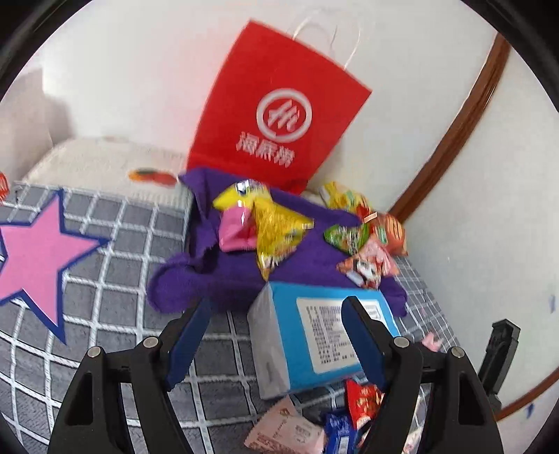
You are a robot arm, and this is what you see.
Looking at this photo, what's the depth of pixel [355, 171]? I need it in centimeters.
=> Around 54.8 centimeters.
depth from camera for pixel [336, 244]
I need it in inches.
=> 14.4 inches from the camera.
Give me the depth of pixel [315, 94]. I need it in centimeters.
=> I'd estimate 25.7 centimeters.
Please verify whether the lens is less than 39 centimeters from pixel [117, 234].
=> Yep.
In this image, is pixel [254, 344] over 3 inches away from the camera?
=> Yep.
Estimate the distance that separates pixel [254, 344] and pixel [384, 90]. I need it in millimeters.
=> Close to 566 millimeters.
